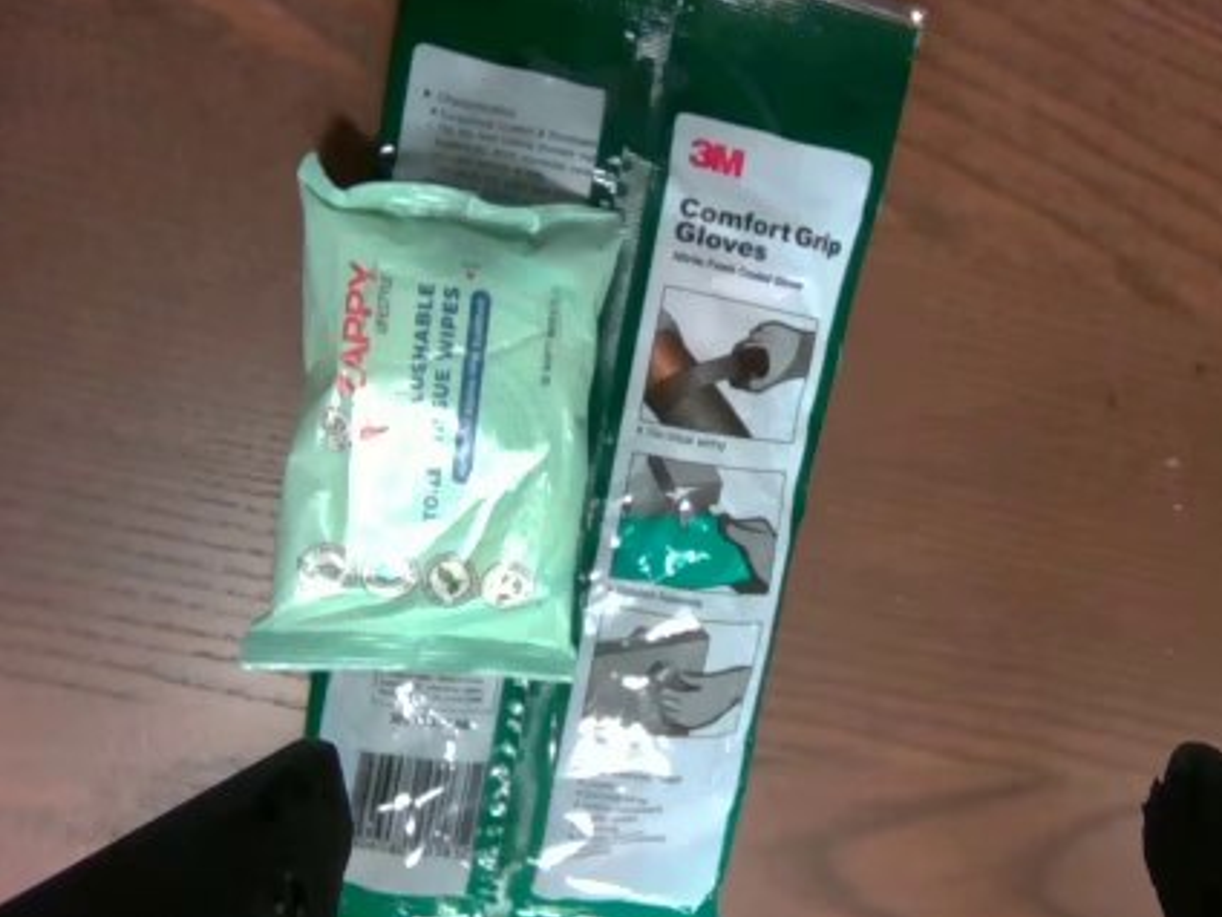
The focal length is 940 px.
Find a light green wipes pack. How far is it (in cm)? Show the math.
Pixel: (456, 281)
Edge pixels: (408, 668), (464, 195)
Apparent size = √((464 − 408)² + (668 − 195)²) = 476 px
True size ≈ 12.4 cm
Distance from the camera = focal length × true size / apparent size = 940 × 12.4 / 476 = 24.5 cm
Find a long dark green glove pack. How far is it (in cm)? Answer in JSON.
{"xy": [661, 85], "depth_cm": 25.0}
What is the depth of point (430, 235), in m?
0.224
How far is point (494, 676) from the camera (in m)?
0.258
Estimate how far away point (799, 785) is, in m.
0.327
